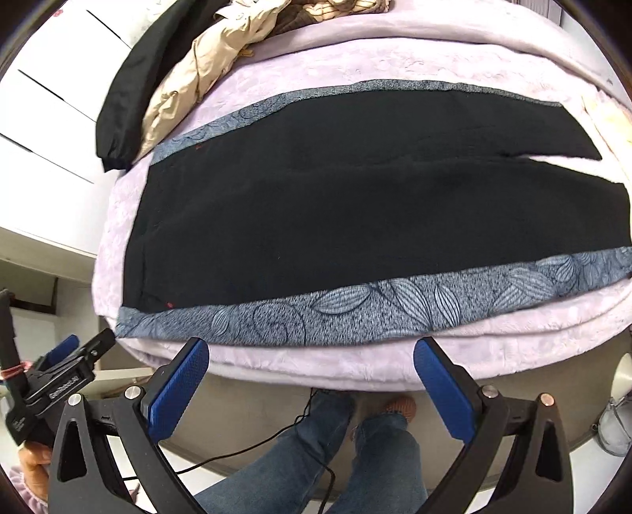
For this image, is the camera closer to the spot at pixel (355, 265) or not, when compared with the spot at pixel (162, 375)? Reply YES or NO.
NO

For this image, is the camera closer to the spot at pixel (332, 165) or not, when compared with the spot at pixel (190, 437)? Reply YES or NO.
YES

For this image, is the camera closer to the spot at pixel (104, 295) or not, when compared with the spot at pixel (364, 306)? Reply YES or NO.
NO

